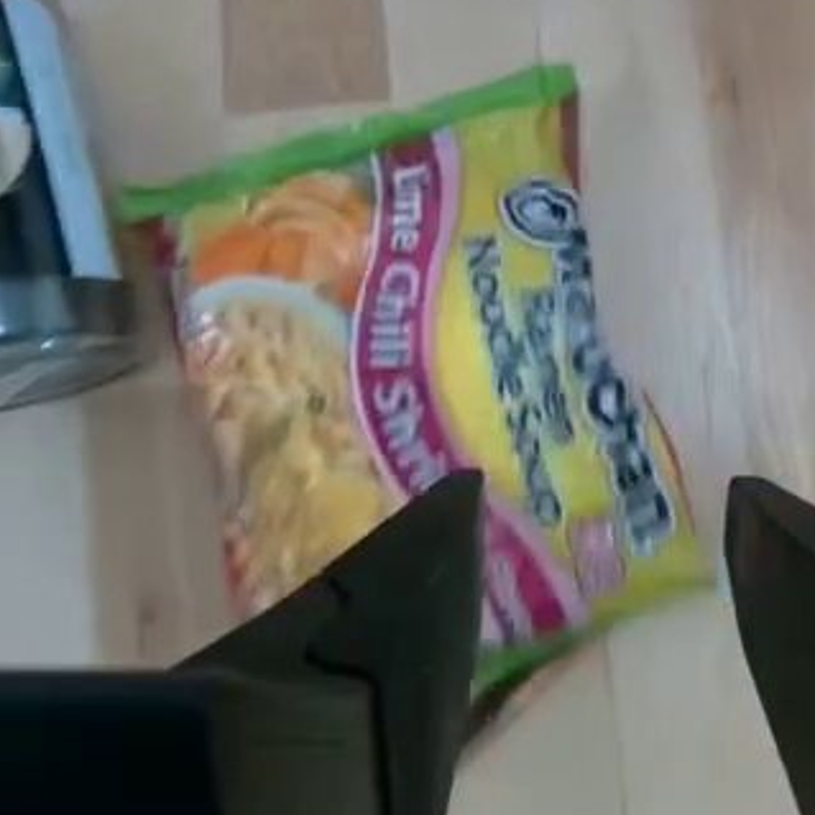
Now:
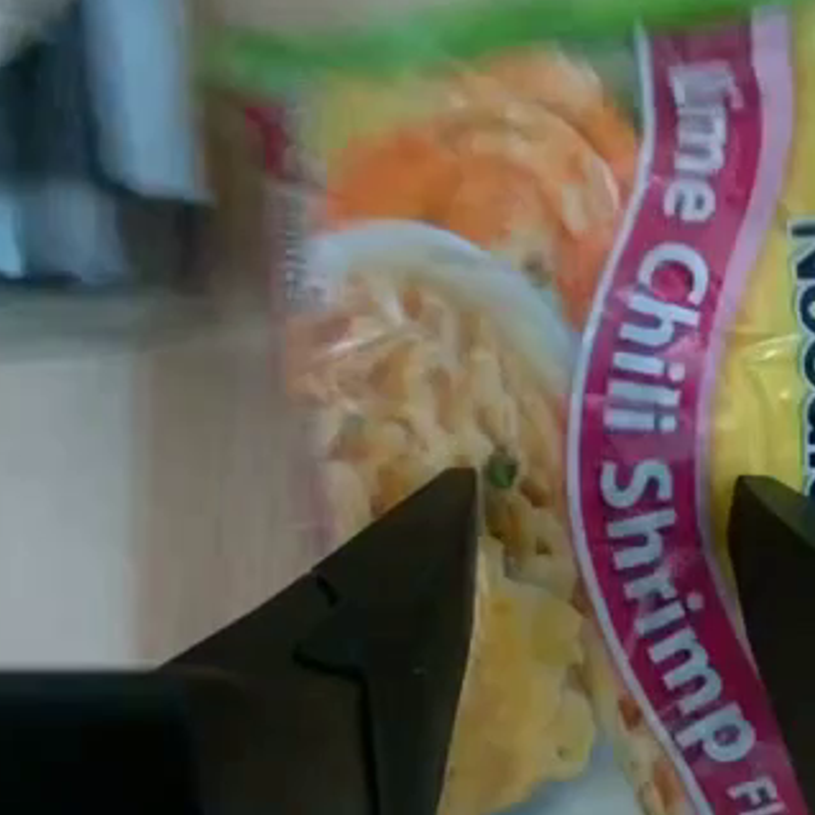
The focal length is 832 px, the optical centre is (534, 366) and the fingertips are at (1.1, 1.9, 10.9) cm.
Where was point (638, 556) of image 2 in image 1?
[402, 439]
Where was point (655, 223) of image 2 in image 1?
[387, 254]
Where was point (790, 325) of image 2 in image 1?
[468, 296]
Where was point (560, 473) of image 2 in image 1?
[349, 398]
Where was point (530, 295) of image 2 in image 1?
[320, 304]
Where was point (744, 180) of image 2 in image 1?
[434, 223]
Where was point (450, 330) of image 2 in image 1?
[277, 332]
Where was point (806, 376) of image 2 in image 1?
[482, 322]
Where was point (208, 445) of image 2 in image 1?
[142, 447]
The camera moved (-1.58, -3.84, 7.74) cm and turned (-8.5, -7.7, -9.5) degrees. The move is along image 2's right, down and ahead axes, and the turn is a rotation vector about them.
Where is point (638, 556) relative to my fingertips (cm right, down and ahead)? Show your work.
Same point in image 1: (402, 439)
Lens distortion: small
Corrected for the turn = (402, 439) rotated by (8.5, 7.7, 9.5) degrees = (515, 302)
Parallax in y = 302 - 556 = -254 px
Pixels from centre = 302 - 366 = -64 px
Depth = (focal length * move down - pixels from centre * move ahead) / parallax = (832 * (-3.84) - (-64) * 7.74) / (-254) = (-3194.88 - (-495.36)) / (-254) = -2699.52 / (-254) = 10.6 cm
Right of the camera = (x - centre x) * depth / focal length = (638 - 534) * 10.6 / 832 = 1.3 cm
Down from the camera = (y - centre y) * depth / focal length = (556 - 366) * 10.6 / 832 = 2.4 cm
From the fingertips = (right, down, depth) - fingertips = (1.3, 2.4, 10.6) - (1.1, 1.9, 10.9) = (0.2, 0.5, -0.3) cm
Between the fingers? yes
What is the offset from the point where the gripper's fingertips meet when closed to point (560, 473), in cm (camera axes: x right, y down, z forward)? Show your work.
Same point in image 1: (349, 398)
Lens distortion: small
Corrected for the turn = (349, 398) rotated by (8.5, 7.7, 9.5) degrees = (470, 254)
Parallax in y = 254 - 473 = -219 px
Pixels from centre = 254 - 366 = -112 px
Depth = (focal length * move down - pixels from centre * move ahead) / parallax = (832 * (-3.84) - (-112) * 7.74) / (-219) = (-3194.88 - (-866.88)) / (-219) = -2328 / (-219) = 10.6 cm
Right of the camera = (x - centre x) * depth / focal length = (560 - 534) * 10.6 / 832 = 0.3 cm
Down from the camera = (y - centre y) * depth / focal length = (473 - 366) * 10.6 / 832 = 1.4 cm
From the fingertips = (right, down, depth) - fingertips = (0.3, 1.4, 10.6) - (1.1, 1.9, 10.9) = (-0.8, -0.5, -0.3) cm
Between the fingers? yes
